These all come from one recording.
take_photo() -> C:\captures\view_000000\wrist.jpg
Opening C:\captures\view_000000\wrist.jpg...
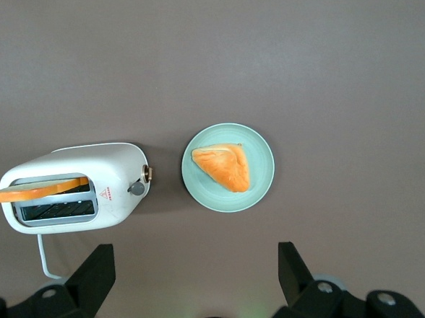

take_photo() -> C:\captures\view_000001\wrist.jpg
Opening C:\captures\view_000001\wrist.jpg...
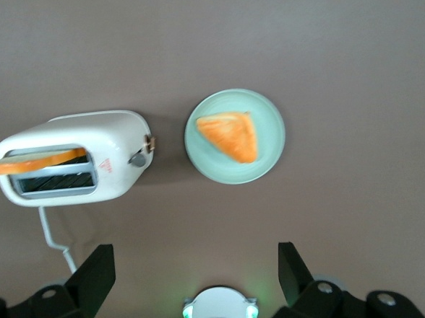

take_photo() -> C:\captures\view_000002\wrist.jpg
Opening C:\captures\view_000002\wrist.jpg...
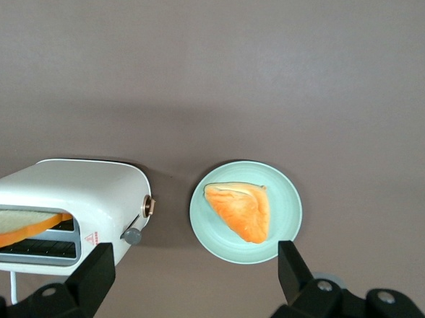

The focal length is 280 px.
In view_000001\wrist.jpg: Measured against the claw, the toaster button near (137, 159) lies left.
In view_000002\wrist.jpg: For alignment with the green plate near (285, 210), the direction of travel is right.
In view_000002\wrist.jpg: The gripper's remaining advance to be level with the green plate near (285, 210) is 13.4 in.
